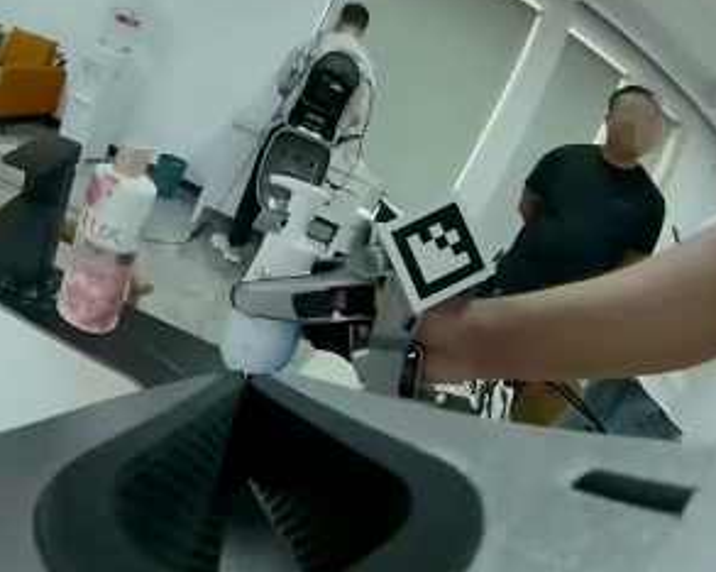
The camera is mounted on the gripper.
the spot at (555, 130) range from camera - 2.8 m
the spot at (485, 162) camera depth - 2.8 m
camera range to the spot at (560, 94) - 2.7 m
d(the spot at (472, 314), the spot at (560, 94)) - 3.2 m
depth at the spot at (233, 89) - 2.2 m
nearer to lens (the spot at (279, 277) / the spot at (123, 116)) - the spot at (279, 277)
